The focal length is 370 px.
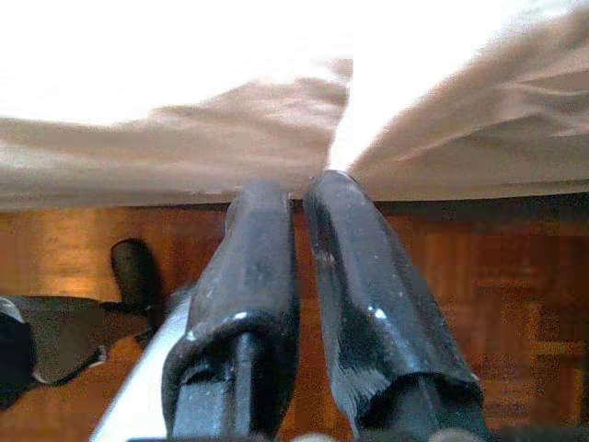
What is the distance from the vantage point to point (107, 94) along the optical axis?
19.3 centimetres

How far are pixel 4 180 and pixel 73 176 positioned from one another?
4.1cm

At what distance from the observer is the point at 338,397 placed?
0.070 m

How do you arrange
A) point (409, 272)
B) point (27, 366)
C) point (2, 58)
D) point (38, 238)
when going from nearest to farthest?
point (409, 272)
point (2, 58)
point (27, 366)
point (38, 238)

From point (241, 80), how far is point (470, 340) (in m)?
0.760

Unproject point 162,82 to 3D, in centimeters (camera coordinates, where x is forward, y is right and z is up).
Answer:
(19.2, -6.9, 7.0)

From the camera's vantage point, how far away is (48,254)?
67.4cm

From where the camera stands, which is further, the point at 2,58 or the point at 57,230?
the point at 57,230

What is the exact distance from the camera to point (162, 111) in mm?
194

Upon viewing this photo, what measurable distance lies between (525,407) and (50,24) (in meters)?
0.993

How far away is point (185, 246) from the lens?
0.688 m

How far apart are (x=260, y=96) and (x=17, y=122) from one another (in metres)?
0.132

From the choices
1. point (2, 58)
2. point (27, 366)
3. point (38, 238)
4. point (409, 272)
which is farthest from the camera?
point (38, 238)

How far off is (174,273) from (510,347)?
697 mm

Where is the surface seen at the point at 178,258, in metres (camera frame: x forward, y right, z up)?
(0.688, -0.217, -0.078)

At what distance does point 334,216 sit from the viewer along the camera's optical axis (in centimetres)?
7.2

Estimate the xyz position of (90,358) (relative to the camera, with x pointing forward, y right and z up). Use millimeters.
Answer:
(420, -233, -162)

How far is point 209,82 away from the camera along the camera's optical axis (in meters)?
0.191

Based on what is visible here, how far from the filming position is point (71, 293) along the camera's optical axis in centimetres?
68.5

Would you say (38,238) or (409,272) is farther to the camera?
(38,238)

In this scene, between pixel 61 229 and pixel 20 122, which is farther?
pixel 61 229

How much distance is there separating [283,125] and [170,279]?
22.12 inches

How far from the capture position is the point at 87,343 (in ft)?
1.368
